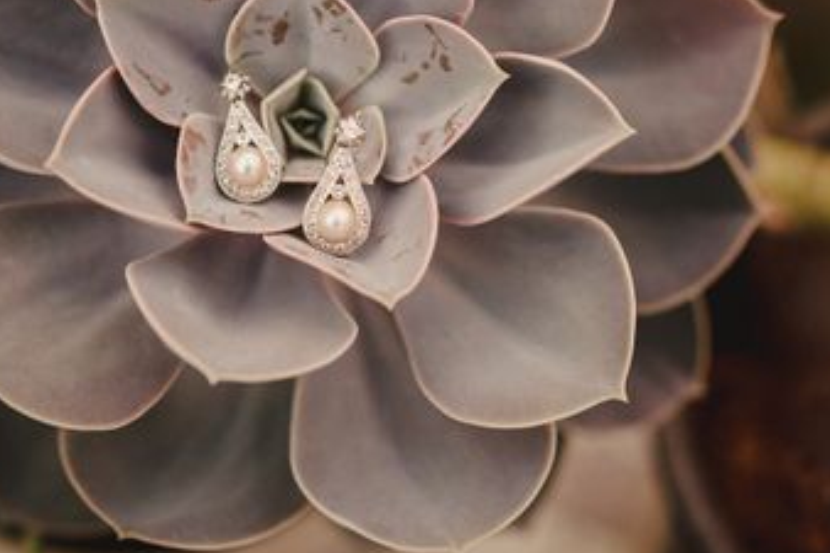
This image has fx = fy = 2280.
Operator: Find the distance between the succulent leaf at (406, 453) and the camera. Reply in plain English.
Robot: Depth: 359 mm.
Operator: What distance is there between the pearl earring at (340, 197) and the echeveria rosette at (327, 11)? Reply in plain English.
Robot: My estimate is 29 mm.
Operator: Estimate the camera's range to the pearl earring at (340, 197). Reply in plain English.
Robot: 346 mm from the camera.
